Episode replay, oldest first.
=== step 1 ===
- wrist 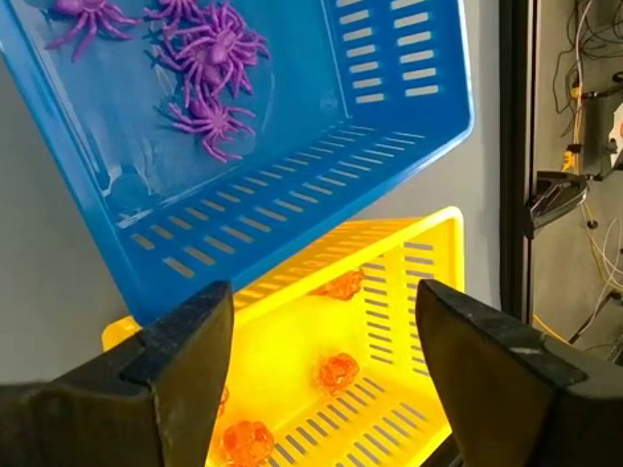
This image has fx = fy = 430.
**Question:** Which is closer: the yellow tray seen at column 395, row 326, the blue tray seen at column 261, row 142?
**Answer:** the blue tray

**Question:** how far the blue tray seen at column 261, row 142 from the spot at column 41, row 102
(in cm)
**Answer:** ~10.6 centimeters

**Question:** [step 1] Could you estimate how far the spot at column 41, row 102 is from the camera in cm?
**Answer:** ~7.4 centimeters

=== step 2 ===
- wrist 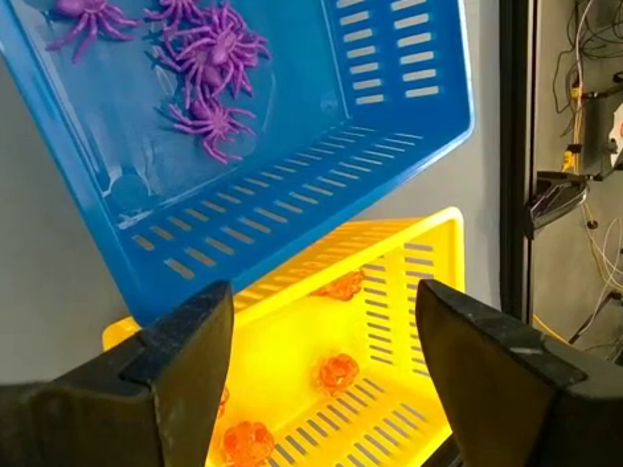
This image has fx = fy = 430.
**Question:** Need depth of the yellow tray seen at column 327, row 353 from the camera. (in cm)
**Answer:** ~22.0 centimeters

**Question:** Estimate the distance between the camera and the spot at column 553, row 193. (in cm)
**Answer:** ~34.2 centimeters

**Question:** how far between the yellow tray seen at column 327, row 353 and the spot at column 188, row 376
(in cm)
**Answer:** ~15.8 centimeters

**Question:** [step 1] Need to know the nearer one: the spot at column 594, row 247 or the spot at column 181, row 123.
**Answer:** the spot at column 181, row 123

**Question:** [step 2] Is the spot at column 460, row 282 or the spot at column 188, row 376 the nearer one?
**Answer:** the spot at column 188, row 376

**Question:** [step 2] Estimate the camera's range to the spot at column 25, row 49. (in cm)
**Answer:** ~7.1 centimeters

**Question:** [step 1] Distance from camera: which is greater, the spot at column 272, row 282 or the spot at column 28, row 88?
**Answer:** the spot at column 272, row 282

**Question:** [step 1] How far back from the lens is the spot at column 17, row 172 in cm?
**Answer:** ~12.1 centimeters

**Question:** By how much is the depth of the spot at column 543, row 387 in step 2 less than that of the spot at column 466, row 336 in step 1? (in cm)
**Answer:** 2.0 centimeters

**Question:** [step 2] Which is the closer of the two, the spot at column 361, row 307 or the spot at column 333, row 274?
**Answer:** the spot at column 333, row 274

